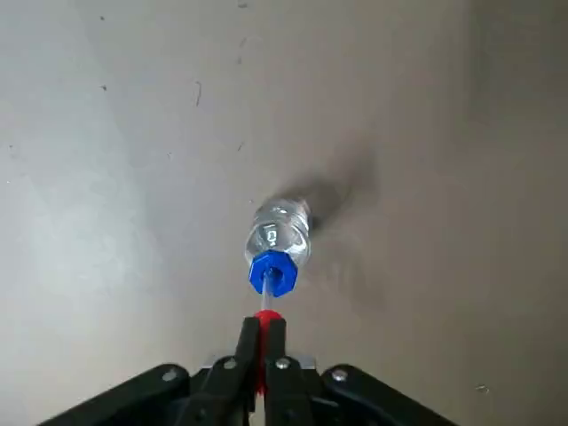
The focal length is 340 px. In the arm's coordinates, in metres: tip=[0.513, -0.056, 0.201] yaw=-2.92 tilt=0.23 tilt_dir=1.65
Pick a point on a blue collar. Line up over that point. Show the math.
Blue collar: at (271, 272)
Going straight down, the gripper lands at: (280, 222)
Gap right in the image ≈ -0.005 m
Gap up in the image ≈ -0.017 m
Image right, in the arm's axes = (cos(yaw), sin(yaw)) = (cos(-2.92), sin(-2.92)) = (-0.976, -0.220)
Image up, in the arm's axes = (-sin(yaw), cos(yaw)) = (0.220, -0.976)
Move = gap right × image right + gap up × image up = -0.005 × (-0.976, -0.220) + (-0.017) × (0.220, -0.976) = (0.001, 0.018) m
New position = tip + move = (0.513, -0.056) + (0.001, 0.018) = (0.514, -0.038) m
Length of the move = √(0.001² + 0.018²) = 0.018 m
Lined up already (within 0.02 m)? 0.018 < 0.02, so yes
